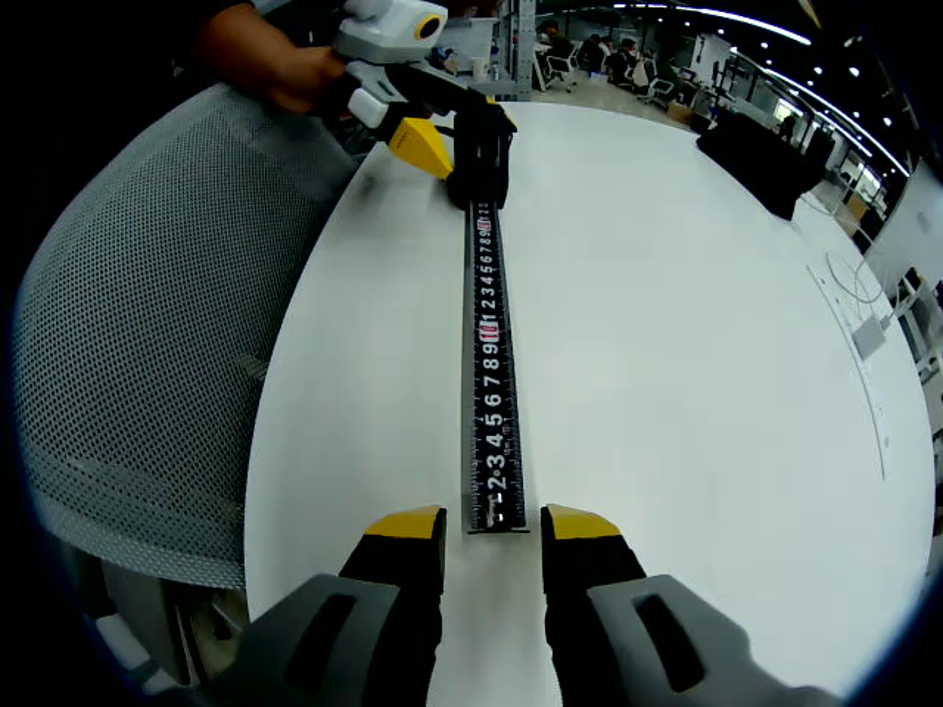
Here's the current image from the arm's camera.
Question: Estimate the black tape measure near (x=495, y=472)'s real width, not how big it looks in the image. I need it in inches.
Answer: 0.9 in

